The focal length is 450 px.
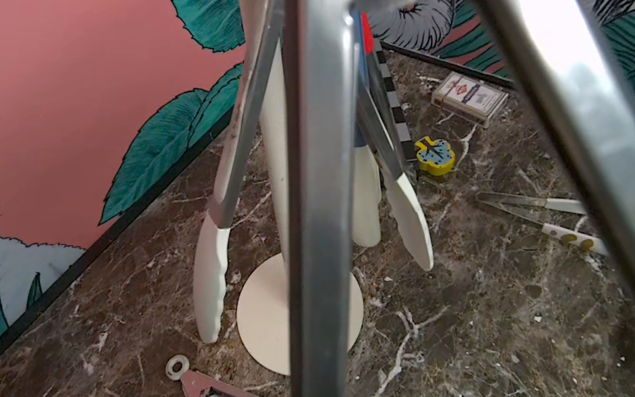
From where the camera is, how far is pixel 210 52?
0.67 metres

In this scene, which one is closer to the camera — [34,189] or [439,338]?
[439,338]

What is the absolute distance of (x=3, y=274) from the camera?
0.51m

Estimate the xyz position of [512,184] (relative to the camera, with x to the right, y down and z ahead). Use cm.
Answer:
(24.8, -1.7, 58.3)

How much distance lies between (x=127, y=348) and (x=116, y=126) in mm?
259

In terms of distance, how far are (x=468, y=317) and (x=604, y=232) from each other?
17.92 inches

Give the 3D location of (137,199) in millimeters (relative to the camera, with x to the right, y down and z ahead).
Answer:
(-259, 2, 647)

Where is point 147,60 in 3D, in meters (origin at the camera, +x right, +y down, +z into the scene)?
(-0.220, -0.167, 0.581)

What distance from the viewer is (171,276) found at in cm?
54.1

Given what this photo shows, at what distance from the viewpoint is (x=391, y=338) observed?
0.48 m

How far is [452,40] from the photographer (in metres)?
0.78

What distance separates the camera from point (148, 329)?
0.50 metres

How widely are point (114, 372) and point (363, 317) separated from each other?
269mm

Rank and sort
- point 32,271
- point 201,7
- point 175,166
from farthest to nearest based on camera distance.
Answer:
point 175,166
point 201,7
point 32,271

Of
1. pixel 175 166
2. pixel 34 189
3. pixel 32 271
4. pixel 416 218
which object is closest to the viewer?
pixel 416 218

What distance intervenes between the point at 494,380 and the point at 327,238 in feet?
1.47

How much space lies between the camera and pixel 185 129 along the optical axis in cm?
68.0

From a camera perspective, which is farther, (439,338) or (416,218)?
(439,338)

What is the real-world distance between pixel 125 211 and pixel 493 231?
48.8cm

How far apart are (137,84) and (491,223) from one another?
473 millimetres

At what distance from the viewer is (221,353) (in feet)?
1.58

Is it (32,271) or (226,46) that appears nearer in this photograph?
(32,271)

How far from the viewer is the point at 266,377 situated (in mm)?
462
